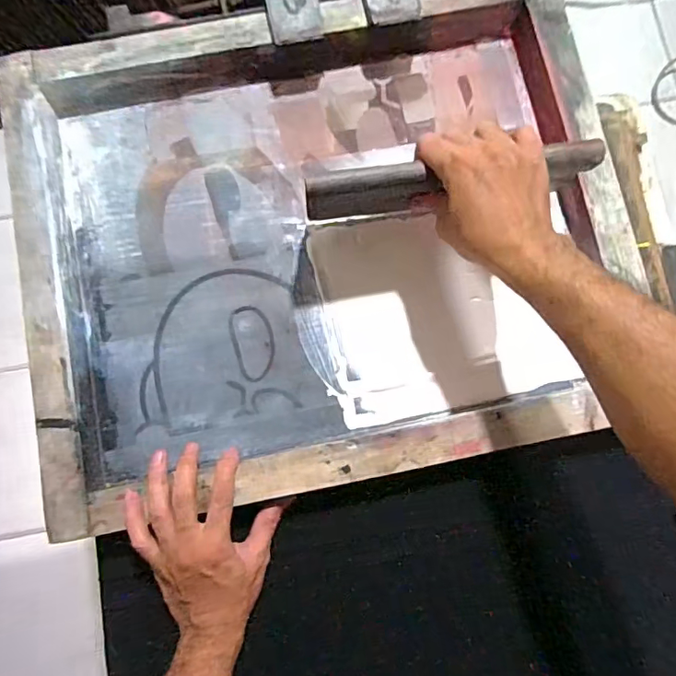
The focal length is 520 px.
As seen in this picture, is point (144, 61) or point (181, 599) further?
point (144, 61)

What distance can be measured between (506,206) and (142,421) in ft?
1.248

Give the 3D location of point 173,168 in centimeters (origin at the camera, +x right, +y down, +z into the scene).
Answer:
(-17.3, -17.7, 55.4)

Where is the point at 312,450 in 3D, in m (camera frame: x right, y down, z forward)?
(-0.023, 0.102, 0.459)

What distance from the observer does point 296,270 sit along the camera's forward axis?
1.733 feet

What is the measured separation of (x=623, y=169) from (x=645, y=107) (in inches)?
43.49

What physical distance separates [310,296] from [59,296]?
0.238m

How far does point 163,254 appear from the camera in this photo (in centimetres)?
53.6

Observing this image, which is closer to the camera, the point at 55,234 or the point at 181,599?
the point at 181,599

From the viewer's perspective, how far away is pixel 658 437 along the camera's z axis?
295 mm

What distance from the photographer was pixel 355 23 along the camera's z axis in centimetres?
54.8

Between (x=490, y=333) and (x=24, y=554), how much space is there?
137.4 centimetres

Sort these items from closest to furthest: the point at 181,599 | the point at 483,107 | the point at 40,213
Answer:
the point at 181,599
the point at 40,213
the point at 483,107

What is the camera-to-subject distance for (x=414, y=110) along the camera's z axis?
0.571 meters

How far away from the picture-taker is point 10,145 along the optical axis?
52.1 cm

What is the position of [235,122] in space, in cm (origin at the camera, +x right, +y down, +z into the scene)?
(-10.9, -22.7, 56.1)

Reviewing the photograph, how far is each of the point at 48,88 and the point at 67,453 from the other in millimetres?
365

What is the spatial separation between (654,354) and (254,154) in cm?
42.4

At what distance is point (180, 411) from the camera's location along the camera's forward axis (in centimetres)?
50.1

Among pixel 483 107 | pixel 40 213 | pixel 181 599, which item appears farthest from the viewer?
pixel 483 107

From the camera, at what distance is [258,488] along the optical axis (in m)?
0.449

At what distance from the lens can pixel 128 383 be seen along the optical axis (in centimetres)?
50.9

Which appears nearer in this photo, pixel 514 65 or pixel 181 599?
pixel 181 599
